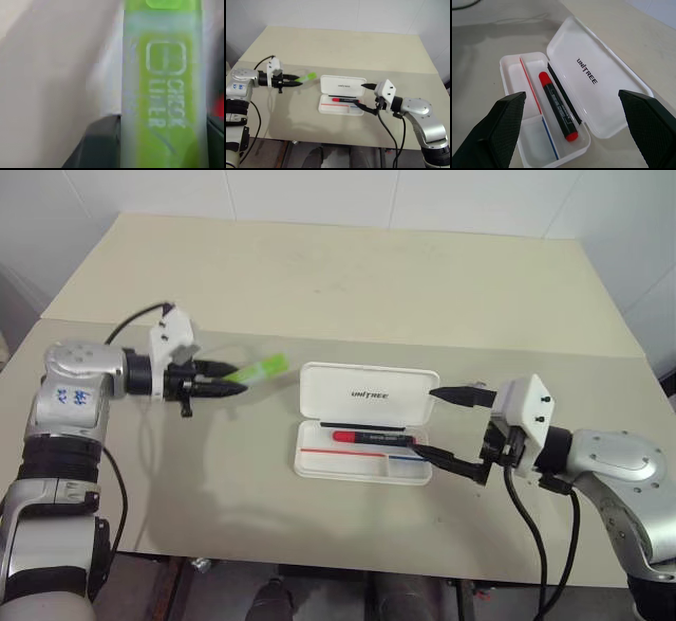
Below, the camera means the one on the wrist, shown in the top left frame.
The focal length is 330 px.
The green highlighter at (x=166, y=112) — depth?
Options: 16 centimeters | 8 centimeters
8 centimeters
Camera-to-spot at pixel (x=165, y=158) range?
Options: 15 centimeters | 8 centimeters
8 centimeters
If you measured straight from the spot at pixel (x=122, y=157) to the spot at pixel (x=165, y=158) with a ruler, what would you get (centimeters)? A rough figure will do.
1 centimeter
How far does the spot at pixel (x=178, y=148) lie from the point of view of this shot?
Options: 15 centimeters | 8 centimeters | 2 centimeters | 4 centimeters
8 centimeters
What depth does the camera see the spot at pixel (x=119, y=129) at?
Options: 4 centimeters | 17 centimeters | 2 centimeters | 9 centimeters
9 centimeters
